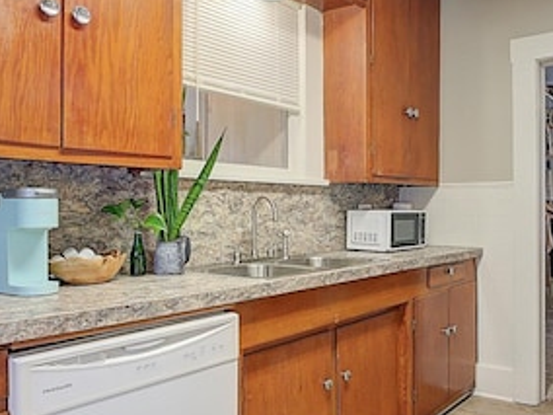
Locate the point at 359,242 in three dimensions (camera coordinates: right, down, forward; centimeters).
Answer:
(48, 19, 295)

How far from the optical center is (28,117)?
65.7 inches

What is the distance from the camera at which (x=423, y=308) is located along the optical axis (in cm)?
261

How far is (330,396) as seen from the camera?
213cm

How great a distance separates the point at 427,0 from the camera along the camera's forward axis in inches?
126

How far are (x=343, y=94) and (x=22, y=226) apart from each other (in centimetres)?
173

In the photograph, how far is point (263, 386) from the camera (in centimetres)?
188

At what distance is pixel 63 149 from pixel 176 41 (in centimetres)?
53

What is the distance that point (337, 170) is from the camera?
2.88 metres

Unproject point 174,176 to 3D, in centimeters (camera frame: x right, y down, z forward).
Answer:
(-34, -11, 210)

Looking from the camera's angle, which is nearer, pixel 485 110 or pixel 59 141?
pixel 59 141

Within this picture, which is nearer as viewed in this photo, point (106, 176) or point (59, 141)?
point (59, 141)

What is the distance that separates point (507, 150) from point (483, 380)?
4.56 feet

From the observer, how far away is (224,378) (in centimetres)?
168

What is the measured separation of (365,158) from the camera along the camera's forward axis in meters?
2.78

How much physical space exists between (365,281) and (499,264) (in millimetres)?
1213

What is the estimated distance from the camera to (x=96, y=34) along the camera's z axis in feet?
5.87

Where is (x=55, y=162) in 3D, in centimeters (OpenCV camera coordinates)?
(-67, -14, 192)

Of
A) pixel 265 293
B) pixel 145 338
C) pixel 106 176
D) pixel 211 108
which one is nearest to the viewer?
pixel 145 338

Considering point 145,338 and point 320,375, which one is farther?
point 320,375

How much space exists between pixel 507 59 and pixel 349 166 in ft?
3.91

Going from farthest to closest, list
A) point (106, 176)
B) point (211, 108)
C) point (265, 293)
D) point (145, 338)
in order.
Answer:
point (211, 108) > point (106, 176) > point (265, 293) > point (145, 338)

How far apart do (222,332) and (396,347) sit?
45.3 inches
